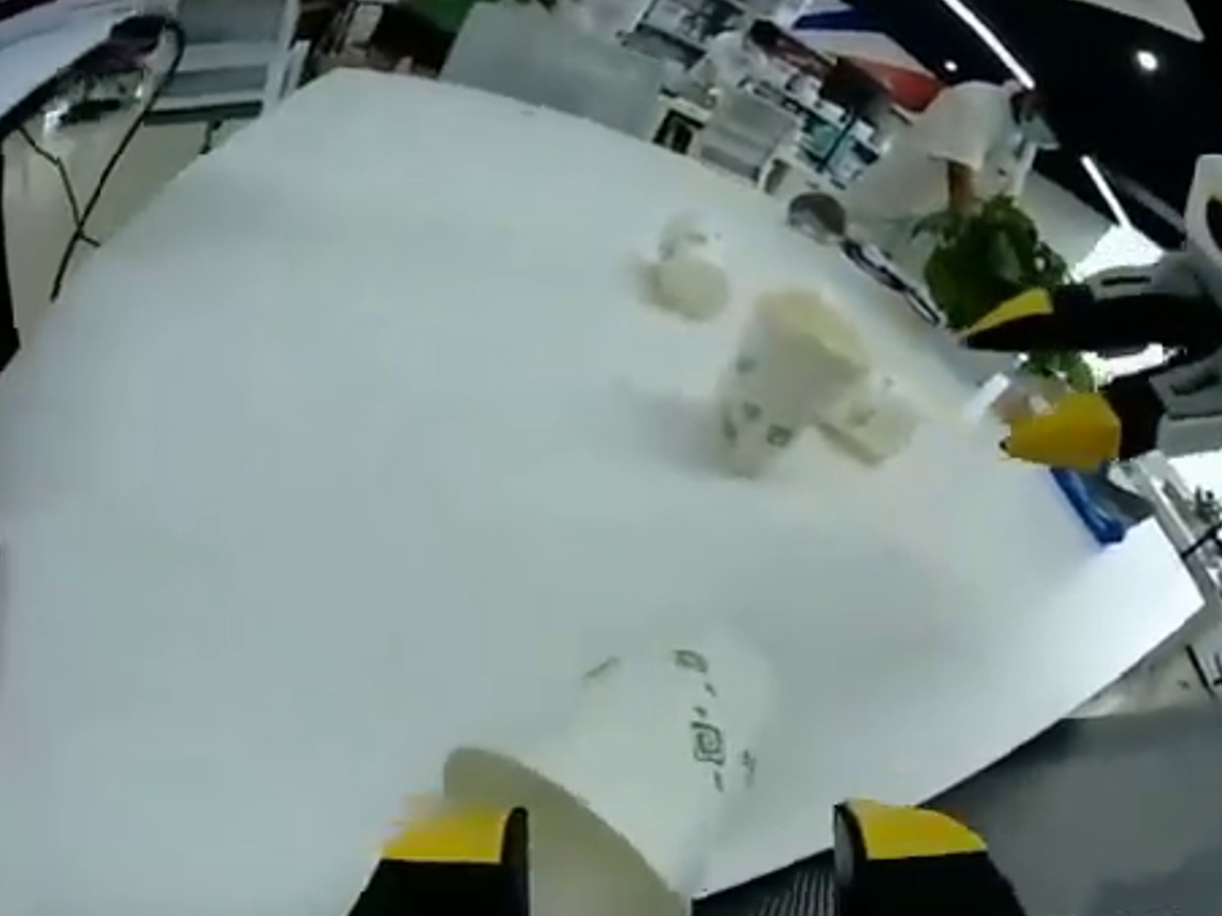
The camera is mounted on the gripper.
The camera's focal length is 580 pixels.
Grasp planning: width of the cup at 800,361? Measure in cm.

5.5 centimetres.

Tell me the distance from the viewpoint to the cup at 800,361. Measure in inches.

10.6 inches.

